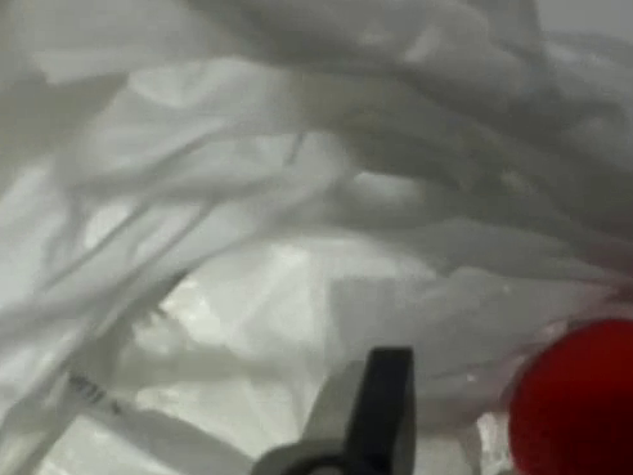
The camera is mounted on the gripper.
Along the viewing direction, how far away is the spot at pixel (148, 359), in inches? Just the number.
7.5
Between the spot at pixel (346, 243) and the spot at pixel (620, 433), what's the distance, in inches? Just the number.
2.5
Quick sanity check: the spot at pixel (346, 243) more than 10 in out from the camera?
No.
